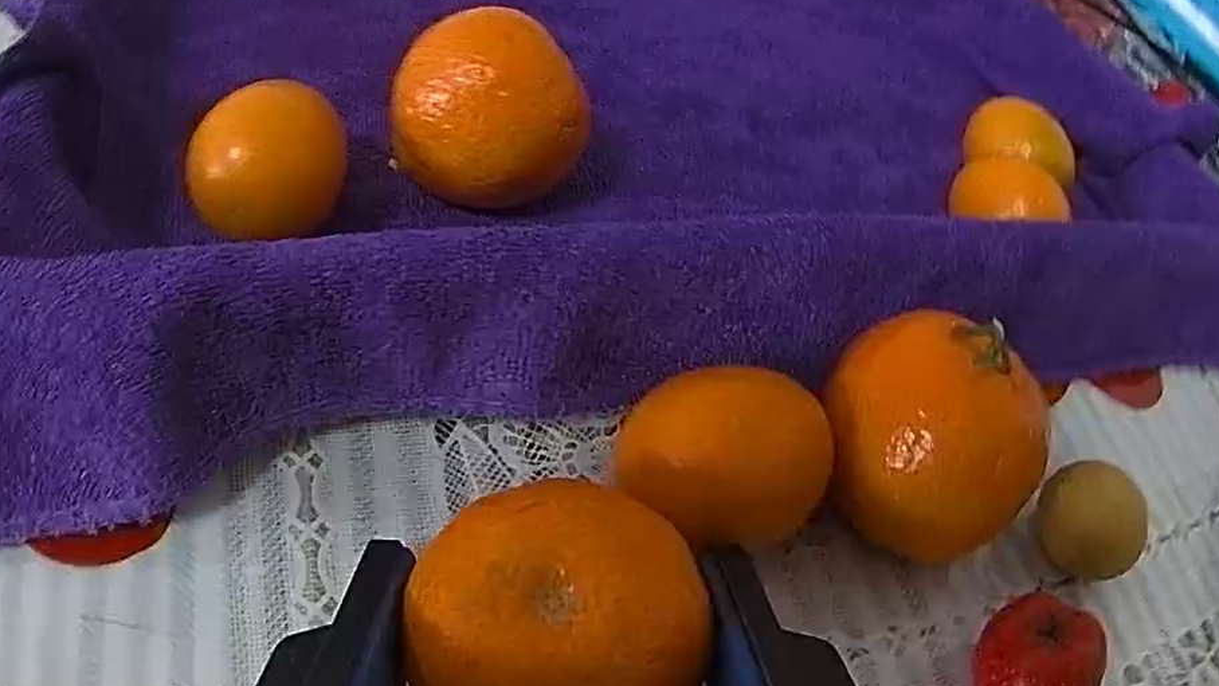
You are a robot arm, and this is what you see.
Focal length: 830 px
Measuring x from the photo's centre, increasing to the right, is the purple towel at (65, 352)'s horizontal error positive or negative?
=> Negative.
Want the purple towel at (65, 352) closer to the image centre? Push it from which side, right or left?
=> Left.
